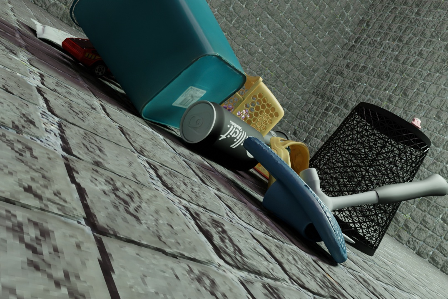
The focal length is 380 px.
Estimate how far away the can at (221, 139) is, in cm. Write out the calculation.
Endpoints: (180, 119), (258, 162)
Real span ≈ 14.7 cm
Apparent span = sqrt((258 - 180)^2 + (162 - 119)^2) = 89 px
Depth = focal length * real span / apparent span = 380 * 14.7 / 89 = 62.8 cm
